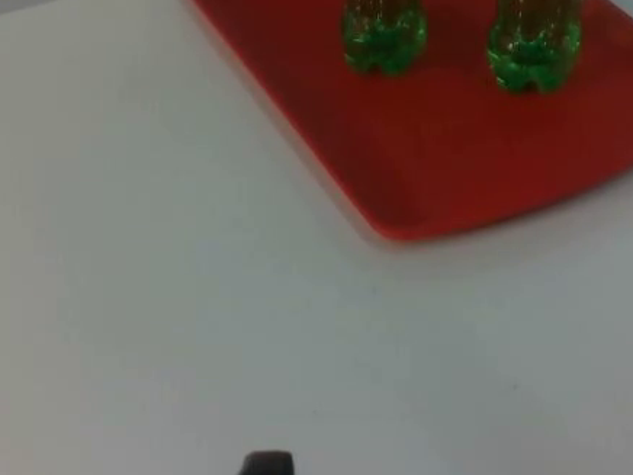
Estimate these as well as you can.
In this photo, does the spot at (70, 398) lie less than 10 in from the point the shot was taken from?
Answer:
No.
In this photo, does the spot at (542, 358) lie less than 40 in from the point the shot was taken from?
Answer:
Yes.
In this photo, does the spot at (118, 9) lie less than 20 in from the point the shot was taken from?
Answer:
No.
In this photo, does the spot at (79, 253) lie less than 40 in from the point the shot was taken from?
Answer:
Yes.
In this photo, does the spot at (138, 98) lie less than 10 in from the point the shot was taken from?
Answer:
No.
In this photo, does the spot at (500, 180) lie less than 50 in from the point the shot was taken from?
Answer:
Yes.
